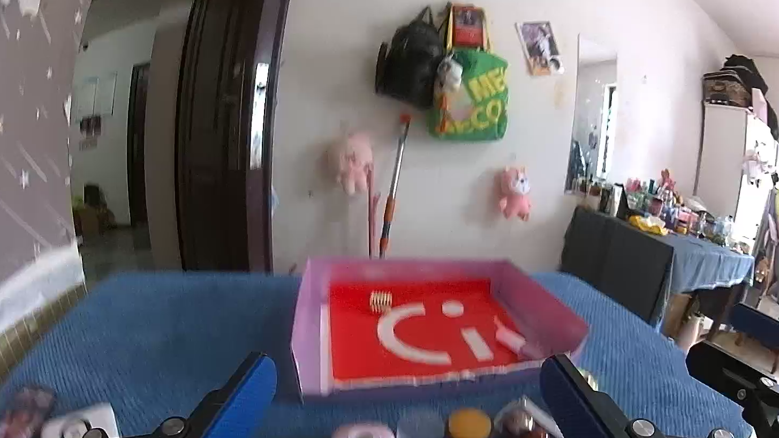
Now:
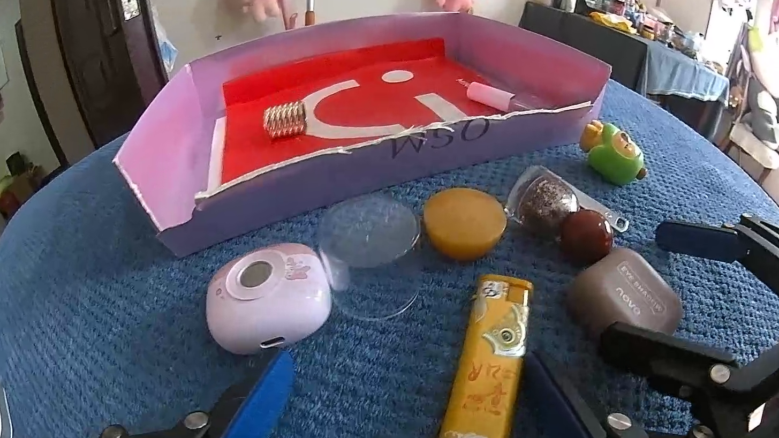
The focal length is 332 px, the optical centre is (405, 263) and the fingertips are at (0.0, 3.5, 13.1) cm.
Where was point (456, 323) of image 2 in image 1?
out of view
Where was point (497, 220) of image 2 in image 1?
[486, 430]
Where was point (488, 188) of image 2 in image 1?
[488, 409]
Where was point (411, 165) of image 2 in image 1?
[448, 392]
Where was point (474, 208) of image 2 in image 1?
[475, 422]
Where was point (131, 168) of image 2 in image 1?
[296, 355]
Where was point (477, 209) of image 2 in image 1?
[477, 423]
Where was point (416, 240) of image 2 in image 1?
[443, 435]
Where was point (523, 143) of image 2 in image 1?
[520, 380]
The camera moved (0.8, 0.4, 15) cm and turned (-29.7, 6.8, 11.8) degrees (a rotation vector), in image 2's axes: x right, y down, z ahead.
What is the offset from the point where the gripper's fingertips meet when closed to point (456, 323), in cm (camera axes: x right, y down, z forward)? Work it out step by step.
Same point in image 1: out of view, so can't triangulate
Depth by eye ≈ 12.8 cm
Right of the camera = (x - centre x) × depth / focal length = (456 - 405) × 12.8 / 332 = 2.0 cm
Down from the camera = (y - centre y) × depth / focal length = (323 - 263) × 12.8 / 332 = 2.3 cm
From the fingertips = (right, down, depth) - fingertips = (2.0, 2.3, 12.8) - (0.0, 3.5, 13.1) = (2.0, -1.2, -0.3) cm
Between the fingers? maybe
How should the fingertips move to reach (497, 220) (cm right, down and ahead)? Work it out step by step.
Same point in image 1: (486, 430)
Lens distortion: too large to triangulate
Depth by eye ≈ 14.3 cm
Right of the camera = (x - centre x) × depth / focal length = (497 - 405) × 14.3 / 332 = 4.0 cm
Down from the camera = (y - centre y) × depth / focal length = (220 - 263) × 14.3 / 332 = -1.9 cm
From the fingertips = (right, down, depth) - fingertips = (4.0, -1.9, 14.3) - (0.0, 3.5, 13.1) = (4.0, -5.4, 1.2) cm
Between the fingers? no
